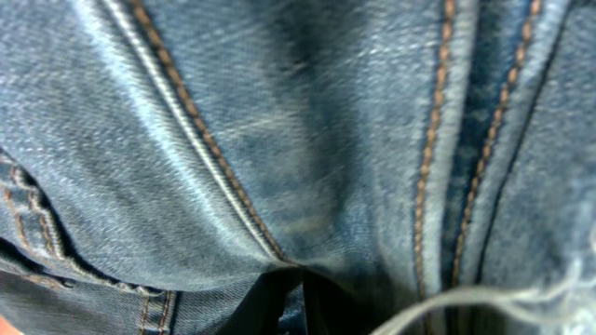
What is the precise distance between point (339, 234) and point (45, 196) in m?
0.081

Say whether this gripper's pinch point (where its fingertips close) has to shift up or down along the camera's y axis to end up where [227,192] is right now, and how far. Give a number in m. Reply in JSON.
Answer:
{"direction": "up", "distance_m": 0.028}

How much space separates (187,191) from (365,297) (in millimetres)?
57

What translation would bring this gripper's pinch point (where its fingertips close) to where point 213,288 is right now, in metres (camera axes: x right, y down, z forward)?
(-0.027, 0.006, 0.006)

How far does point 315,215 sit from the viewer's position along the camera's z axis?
79mm

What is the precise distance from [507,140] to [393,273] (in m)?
0.042

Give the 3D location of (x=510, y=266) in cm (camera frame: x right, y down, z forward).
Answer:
(5.2, 2.4, 7.2)

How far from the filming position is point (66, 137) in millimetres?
71

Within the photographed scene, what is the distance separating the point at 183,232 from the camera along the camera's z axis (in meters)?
0.085

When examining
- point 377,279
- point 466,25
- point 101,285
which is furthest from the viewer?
point 101,285

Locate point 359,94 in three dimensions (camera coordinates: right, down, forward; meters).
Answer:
(0.014, -0.015, 0.064)

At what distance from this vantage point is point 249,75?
6.1cm

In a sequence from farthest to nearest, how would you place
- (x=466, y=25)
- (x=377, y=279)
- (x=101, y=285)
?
(x=101, y=285) → (x=377, y=279) → (x=466, y=25)

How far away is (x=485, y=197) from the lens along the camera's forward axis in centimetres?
7.0

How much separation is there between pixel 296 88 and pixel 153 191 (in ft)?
0.151

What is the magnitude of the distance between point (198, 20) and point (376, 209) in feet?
0.188

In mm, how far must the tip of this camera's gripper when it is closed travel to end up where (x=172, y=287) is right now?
42

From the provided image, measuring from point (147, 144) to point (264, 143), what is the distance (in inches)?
1.10

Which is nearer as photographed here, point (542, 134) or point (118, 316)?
point (542, 134)

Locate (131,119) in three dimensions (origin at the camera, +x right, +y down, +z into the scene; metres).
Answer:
(-0.037, -0.011, 0.068)

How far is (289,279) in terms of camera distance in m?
0.085

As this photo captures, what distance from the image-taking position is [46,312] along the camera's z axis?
0.383ft

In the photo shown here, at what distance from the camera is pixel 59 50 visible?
0.203 ft

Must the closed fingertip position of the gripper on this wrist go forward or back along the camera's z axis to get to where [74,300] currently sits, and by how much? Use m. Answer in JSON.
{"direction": "forward", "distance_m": 0.019}

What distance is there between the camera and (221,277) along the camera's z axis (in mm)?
95

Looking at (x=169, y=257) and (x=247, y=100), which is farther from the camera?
(x=169, y=257)

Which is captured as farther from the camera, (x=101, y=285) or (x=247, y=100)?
(x=101, y=285)
